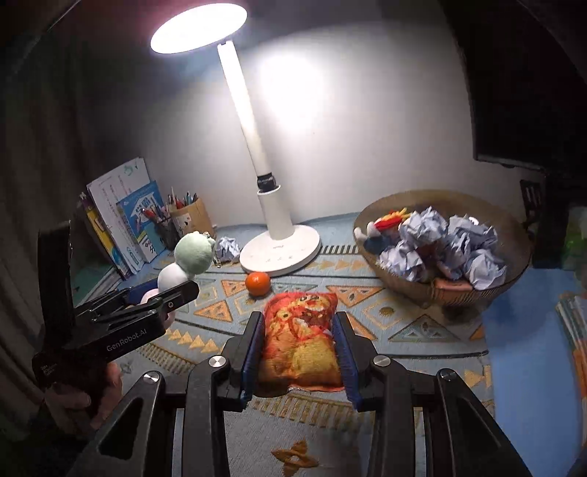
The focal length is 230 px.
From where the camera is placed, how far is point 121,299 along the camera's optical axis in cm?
18.0

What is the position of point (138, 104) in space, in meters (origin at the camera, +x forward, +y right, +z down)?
(0.433, -0.474, -0.469)

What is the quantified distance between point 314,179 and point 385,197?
0.147 m

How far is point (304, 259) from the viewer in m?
0.375

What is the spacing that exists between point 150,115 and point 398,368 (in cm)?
74.4

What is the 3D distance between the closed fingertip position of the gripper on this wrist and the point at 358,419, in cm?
13.0

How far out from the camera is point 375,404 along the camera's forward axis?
0.206ft

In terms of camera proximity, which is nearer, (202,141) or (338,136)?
(338,136)

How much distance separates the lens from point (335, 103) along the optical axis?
330mm

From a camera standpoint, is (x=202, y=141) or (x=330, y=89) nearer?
(x=330, y=89)

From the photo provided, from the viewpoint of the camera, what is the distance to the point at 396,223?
0.864ft

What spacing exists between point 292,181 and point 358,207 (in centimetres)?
14.6

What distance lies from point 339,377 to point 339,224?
1.310 feet

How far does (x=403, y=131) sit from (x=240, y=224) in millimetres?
438

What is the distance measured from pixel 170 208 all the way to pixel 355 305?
509 mm

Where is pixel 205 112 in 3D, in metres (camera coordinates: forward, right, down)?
(0.409, -0.209, -0.339)

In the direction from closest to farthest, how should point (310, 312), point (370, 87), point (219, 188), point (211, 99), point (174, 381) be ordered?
point (174, 381) → point (310, 312) → point (370, 87) → point (211, 99) → point (219, 188)

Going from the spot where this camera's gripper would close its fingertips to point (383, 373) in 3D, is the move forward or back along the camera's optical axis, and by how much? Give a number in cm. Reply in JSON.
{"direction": "back", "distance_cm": 6.1}

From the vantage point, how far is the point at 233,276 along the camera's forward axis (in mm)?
414

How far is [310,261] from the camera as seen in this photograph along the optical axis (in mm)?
392

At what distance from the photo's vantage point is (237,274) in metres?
0.416

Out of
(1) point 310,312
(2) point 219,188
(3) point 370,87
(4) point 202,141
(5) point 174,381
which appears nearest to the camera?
(5) point 174,381

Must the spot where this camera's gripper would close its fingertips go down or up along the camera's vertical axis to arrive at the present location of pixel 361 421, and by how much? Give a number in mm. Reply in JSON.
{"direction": "down", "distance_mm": 111}

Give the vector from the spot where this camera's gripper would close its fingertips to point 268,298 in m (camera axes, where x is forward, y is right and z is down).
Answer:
(0.211, -0.043, 0.021)

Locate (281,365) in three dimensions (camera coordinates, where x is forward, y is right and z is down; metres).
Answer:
(0.096, -0.007, 0.048)

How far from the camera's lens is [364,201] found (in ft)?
1.401
